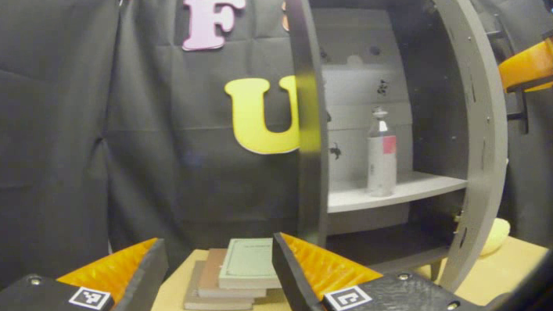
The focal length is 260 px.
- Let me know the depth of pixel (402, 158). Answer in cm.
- Approximately 81.4 centimetres
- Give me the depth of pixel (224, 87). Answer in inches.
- Approximately 39.9 inches
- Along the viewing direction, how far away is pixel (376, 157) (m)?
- Approximately 0.548 metres
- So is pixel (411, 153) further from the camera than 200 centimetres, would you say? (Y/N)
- N
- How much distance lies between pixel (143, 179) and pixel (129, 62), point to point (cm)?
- Approximately 64.8 centimetres
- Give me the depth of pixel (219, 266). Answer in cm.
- Approximately 74.6 centimetres
